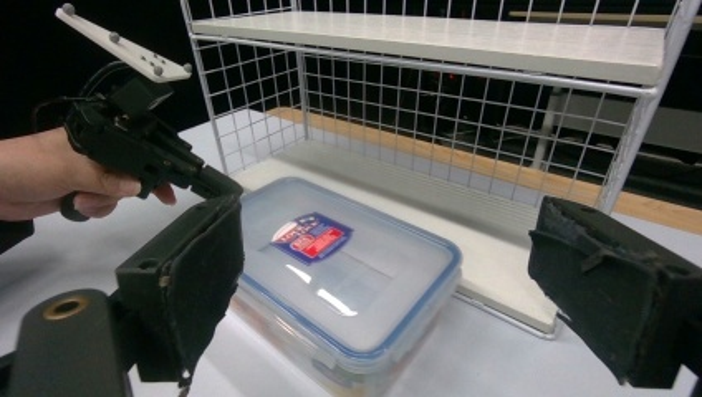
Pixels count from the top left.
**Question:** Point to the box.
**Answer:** column 348, row 273

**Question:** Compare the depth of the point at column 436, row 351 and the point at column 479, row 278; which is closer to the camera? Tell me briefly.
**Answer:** The point at column 436, row 351, it seems.

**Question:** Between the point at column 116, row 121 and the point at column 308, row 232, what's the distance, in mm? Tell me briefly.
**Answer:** Somewhere around 167 mm.

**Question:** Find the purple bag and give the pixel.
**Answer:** I can't answer that: there isn't a purple bag in the photo.

